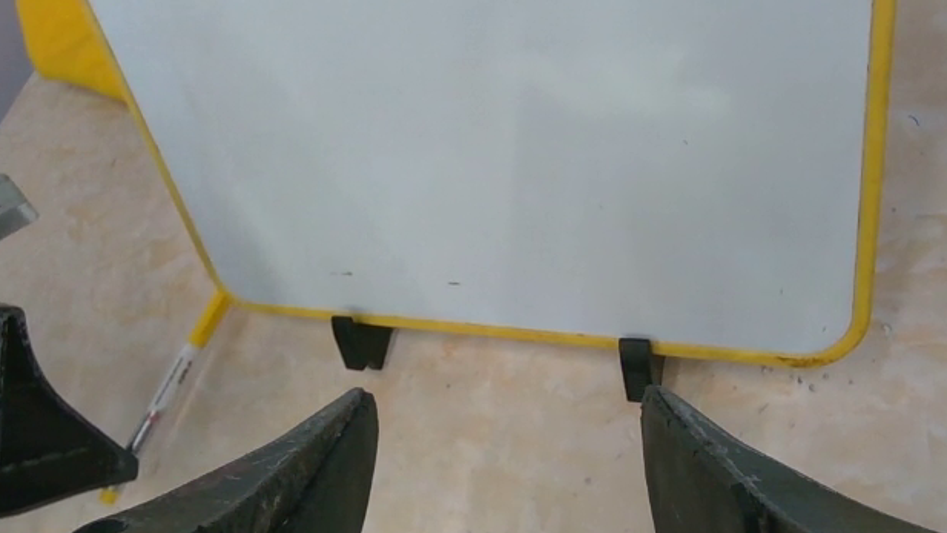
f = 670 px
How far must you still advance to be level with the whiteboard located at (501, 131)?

140 millimetres

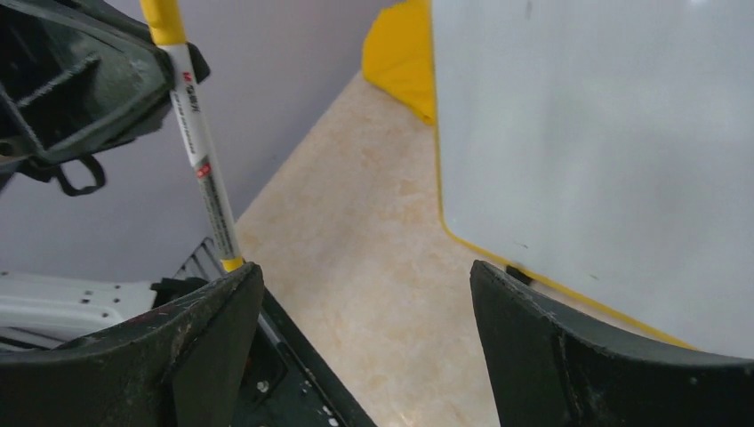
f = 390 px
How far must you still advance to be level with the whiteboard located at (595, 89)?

150 millimetres

